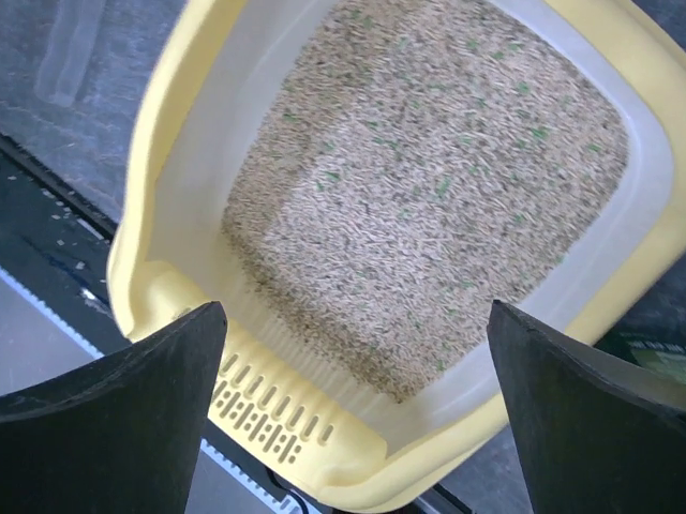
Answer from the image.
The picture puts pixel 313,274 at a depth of 38.9 cm.
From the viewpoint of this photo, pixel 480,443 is 25.3 cm away.
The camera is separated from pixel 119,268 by 32.3 cm.
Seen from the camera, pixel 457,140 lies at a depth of 32.4 cm.
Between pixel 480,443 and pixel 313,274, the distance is 19.2 cm.
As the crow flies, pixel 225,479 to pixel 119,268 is 27.2 cm.
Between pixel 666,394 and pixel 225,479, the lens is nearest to pixel 666,394.
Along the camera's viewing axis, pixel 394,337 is 37.8 cm out.
